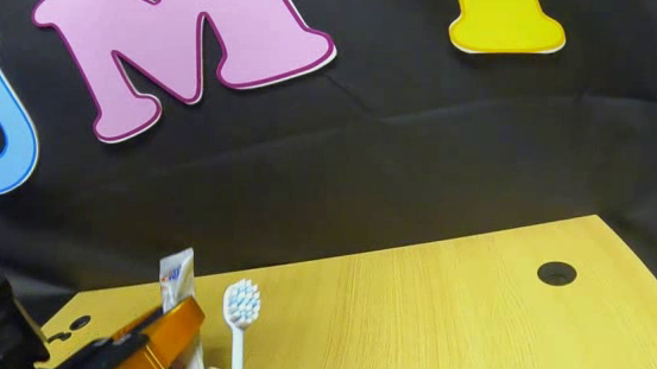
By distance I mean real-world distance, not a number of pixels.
how far the spot at pixel (74, 170) from the spot at pixel (549, 254)
Reply in plain English.
Answer:
About 71.8 cm, straight-line.
how far the spot at pixel (209, 76) from the spot at pixel (27, 266)
Reply in plain English.
Answer:
About 65.5 cm, straight-line.
how far the spot at pixel (283, 166) from the spot at pixel (218, 154)
Reply in plain English.
Answer:
About 9.1 cm, straight-line.
camera-to-spot at pixel (27, 266) minus camera-to-spot at pixel (74, 170)? Reply in plain English.
Answer:
It's 13.0 cm farther away.
At what distance from the camera does the spot at pixel (549, 254) appear? Reply in plain English.
Answer:
Maybe 45.5 cm.
